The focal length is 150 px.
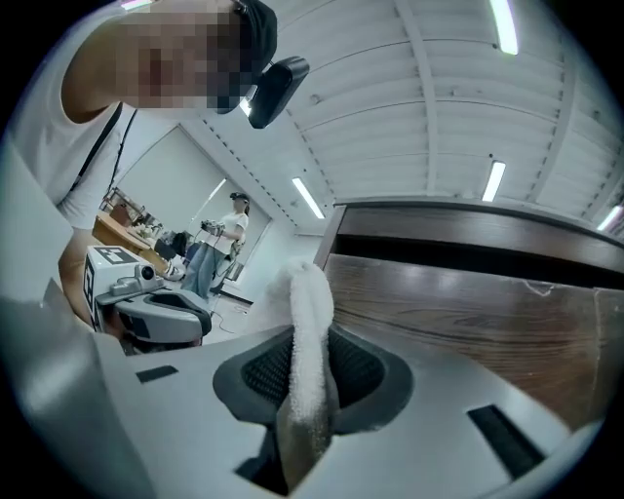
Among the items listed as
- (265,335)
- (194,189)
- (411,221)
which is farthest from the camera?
(194,189)

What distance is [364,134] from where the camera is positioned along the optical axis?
1.800 meters

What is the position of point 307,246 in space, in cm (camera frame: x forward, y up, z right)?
(472.9, 8.2, -24.6)

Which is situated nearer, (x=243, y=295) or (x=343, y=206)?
(x=343, y=206)

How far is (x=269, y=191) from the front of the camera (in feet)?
12.889

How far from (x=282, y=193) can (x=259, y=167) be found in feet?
2.996

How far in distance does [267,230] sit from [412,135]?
4.176 meters

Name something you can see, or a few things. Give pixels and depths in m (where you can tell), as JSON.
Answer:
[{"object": "cabinet door", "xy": [468, 313]}, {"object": "cloth", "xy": [312, 293], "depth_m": 0.104}]

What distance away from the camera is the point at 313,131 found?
2.018m

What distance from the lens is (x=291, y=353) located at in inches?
3.22

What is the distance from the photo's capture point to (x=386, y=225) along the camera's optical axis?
177mm

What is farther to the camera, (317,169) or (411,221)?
(317,169)

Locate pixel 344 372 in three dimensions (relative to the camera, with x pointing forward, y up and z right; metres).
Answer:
(0.082, -0.085, 0.020)

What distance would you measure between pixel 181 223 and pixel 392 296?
13.833 feet

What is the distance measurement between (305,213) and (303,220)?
0.411 m

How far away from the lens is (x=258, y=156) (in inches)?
113.43

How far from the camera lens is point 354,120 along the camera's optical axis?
165.4 centimetres

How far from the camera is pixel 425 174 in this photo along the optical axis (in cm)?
189.2
